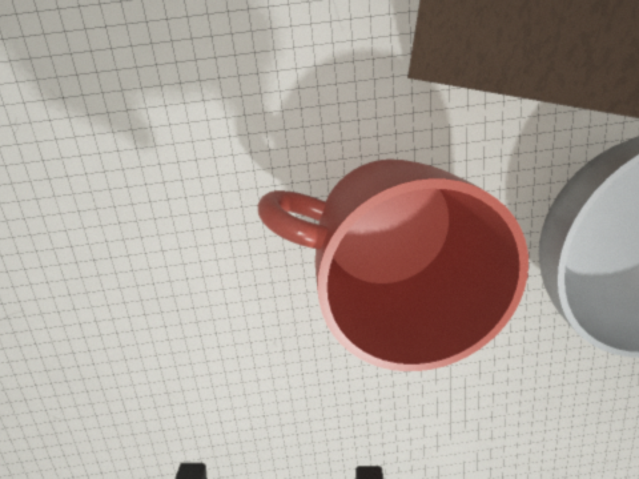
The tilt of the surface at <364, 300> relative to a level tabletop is 82 degrees.
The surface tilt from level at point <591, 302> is 52 degrees.
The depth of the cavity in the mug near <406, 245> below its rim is 6.4 cm.
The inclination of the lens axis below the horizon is 68 degrees.
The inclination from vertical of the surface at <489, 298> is 2 degrees.
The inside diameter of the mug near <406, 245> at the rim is 7.6 cm.
